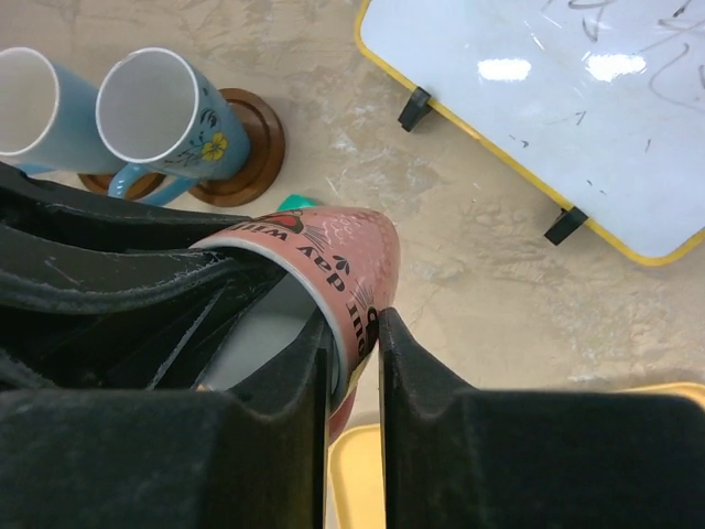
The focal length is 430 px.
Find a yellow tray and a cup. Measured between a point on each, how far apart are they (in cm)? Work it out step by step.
Yellow tray: pixel (356, 452), depth: about 36.6 cm
Cup: pixel (165, 121), depth: about 35.6 cm
Difference in the image plane: about 31.9 cm
Depth difference = 36.6 - 35.6 = 1.0 cm
Total distance = sqrt(difference in the image plane^2 + depth difference^2) = sqrt(31.9^2 + 1.0^2) = 31.9 cm
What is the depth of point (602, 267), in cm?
33.4
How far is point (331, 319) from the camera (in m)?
0.120
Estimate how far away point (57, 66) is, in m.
0.323
